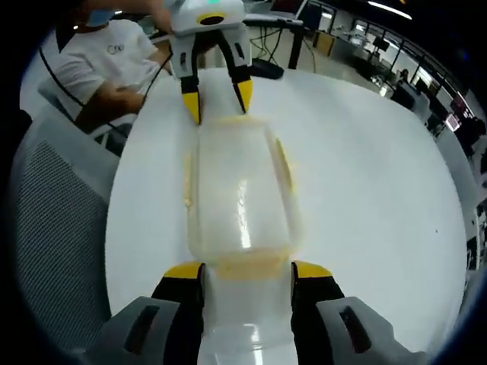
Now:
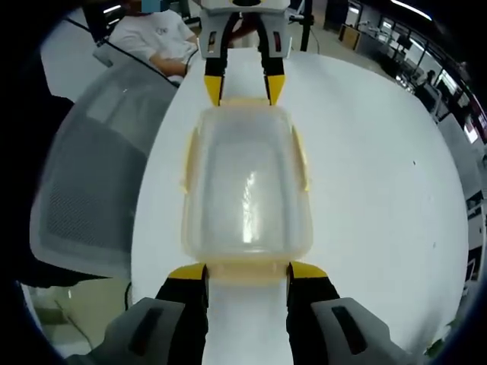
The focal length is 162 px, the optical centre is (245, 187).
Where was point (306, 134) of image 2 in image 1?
[346, 273]
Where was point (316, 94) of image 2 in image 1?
[350, 168]
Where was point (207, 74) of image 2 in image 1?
moved
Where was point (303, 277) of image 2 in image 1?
on the gripper
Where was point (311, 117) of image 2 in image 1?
[352, 232]
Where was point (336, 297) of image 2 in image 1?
on the gripper
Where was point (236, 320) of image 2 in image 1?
out of view
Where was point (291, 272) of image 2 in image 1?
on the gripper
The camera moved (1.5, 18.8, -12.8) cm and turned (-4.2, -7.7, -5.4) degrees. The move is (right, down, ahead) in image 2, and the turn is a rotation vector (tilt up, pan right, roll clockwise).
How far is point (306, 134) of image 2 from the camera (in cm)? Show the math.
Match in image 1: (346, 273)
Lens distortion: too large to triangulate
Depth ≈ 25.3 cm
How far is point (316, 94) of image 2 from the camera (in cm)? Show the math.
Match in image 1: (350, 168)
Lens distortion: too large to triangulate
Depth ≈ 30.0 cm
